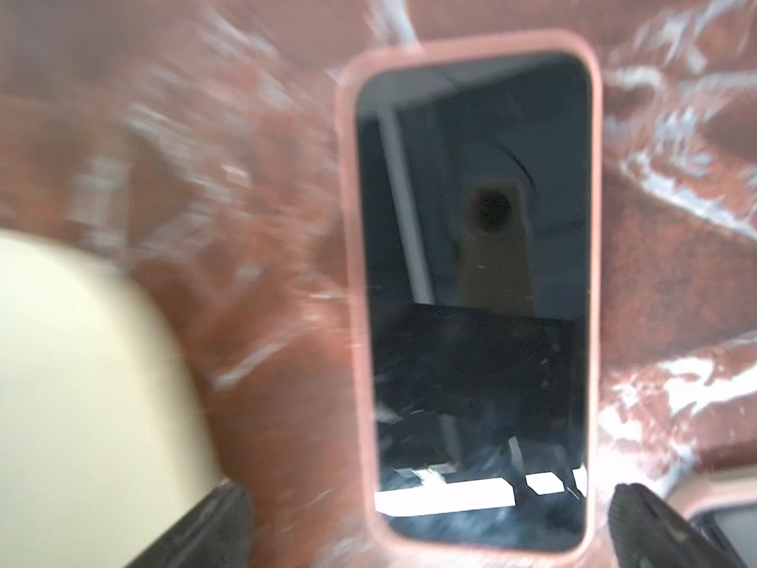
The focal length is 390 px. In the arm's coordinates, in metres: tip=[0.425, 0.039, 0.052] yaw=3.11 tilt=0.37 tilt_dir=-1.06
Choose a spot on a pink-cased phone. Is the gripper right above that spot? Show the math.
Pink-cased phone: at (472, 296)
Spot straight below the gripper: (455, 413)
Offset right in the picture ≈ 0.005 m
Offset up in the picture ≈ 0.039 m
Picture right, in the arm's axes = (cos(yaw), sin(yaw)) = (cos(3.11), sin(3.11)) = (-1.000, 0.032)
Picture up, in the arm's axes = (-sin(yaw), cos(yaw)) = (-0.032, -1.000)
Move = offset right * picture right + offset up * picture up = 0.005 * (-1.000, 0.032) + 0.039 * (-0.032, -1.000) = (-0.006, -0.039) m
New position = tip + move = (0.425, 0.039) + (-0.006, -0.039) = (0.419, 0.000) m
Distance to move = sqrt((-0.006)^2 + (-0.039)^2) = 0.039 m
Lined up (within 0.02 m)? 0.039 >= 0.02, so no
